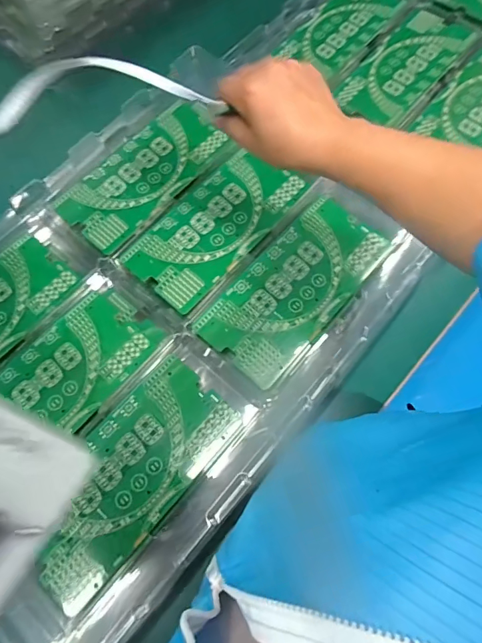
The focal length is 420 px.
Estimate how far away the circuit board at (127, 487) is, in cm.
44.0
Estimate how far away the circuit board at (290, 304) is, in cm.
50.4
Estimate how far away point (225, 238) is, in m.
0.537
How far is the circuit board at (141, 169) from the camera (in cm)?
57.0
